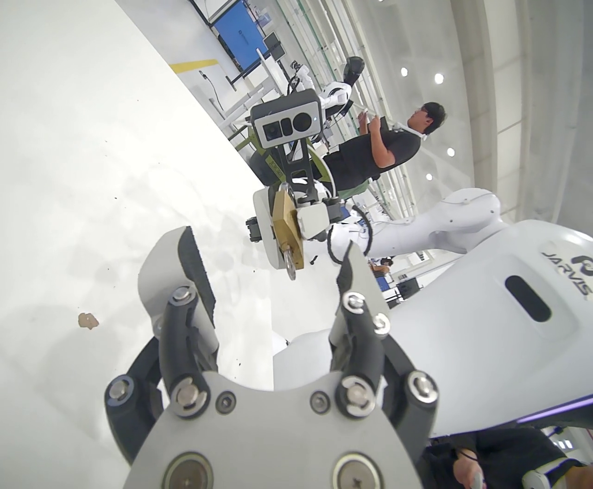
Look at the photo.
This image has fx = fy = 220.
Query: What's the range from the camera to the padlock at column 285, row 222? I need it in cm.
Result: 13.0
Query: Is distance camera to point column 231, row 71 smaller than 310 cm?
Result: No.
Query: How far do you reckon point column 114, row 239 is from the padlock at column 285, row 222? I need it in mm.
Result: 175
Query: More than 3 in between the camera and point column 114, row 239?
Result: Yes.
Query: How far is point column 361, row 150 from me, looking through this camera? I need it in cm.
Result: 181.5
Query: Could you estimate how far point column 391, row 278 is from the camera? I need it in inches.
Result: 209.5
